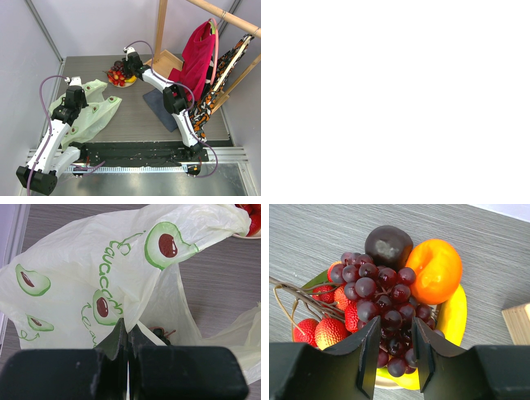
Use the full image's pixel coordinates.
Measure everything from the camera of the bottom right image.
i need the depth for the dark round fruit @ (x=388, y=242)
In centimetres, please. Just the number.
19.7
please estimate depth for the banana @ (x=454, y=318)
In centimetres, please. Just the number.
19.9
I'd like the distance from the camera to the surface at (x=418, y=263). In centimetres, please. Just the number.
20.2
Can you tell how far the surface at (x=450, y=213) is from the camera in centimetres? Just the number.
26.7
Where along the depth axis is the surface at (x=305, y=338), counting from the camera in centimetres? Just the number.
18.8
